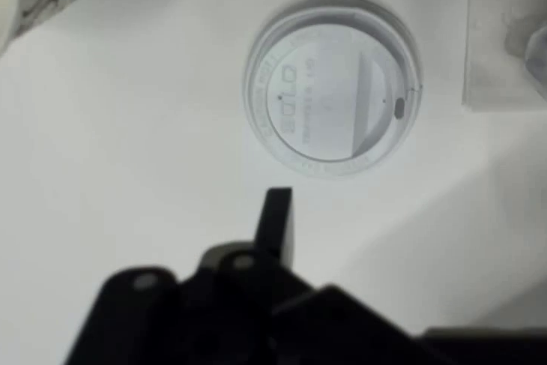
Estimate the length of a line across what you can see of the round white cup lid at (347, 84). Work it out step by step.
Real size ≈ 8.9 cm
Edge pixels: (243, 84), (421, 84)
Apparent size = 421 - 243 = 178 px
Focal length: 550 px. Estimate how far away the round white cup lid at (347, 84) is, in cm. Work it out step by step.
Distance = focal length · real size / apparent size = 550 · 8.9 / 178 = 27.5 cm
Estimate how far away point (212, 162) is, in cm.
30.4
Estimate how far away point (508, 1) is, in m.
0.260
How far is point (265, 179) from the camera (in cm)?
30.6
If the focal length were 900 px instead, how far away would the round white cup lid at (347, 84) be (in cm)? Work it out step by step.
Distance = focal length · real size / apparent size = 900 · 8.9 / 178 = 45.0 cm
